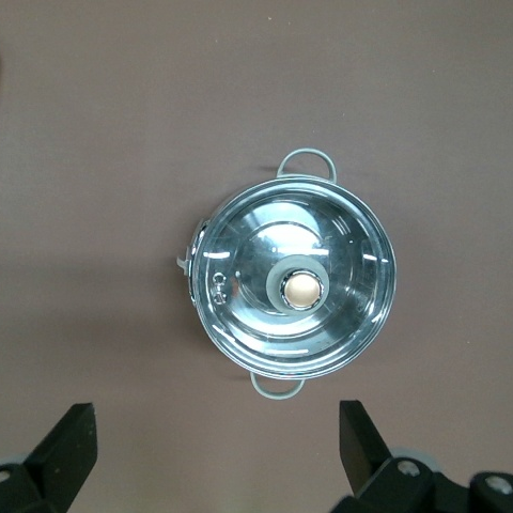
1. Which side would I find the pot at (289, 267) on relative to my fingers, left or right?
Right.
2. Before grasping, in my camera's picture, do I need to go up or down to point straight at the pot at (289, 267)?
Up.
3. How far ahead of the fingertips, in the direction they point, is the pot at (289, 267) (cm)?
Roughly 29 cm.
